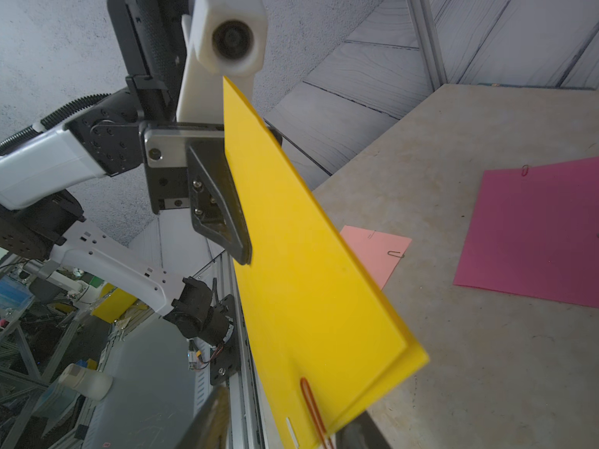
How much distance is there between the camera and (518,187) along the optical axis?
39.9 cm

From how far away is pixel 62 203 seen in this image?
0.354 metres

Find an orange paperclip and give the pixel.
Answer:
(312, 411)

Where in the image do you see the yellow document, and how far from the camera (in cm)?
(298, 256), 8.4 cm

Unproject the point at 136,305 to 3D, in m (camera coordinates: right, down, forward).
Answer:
(-0.585, 0.272, 0.872)

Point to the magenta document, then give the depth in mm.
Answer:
(549, 231), 339 mm

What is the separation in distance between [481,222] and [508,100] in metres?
0.282

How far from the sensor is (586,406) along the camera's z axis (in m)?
0.232

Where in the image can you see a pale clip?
(294, 437)

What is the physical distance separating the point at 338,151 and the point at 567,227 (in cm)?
47.5

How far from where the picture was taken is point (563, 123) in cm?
43.1

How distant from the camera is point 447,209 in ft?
1.442

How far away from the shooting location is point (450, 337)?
0.318 meters

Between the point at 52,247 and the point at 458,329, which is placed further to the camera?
the point at 52,247

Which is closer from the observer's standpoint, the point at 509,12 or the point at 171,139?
the point at 171,139

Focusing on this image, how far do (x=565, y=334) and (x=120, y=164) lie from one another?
481 mm

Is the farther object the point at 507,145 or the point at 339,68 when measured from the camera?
the point at 339,68

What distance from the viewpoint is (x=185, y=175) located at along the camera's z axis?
0.605 feet

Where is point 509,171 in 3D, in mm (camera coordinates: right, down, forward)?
(319, -74, 426)

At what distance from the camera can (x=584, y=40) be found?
443 mm

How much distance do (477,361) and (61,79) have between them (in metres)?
0.802
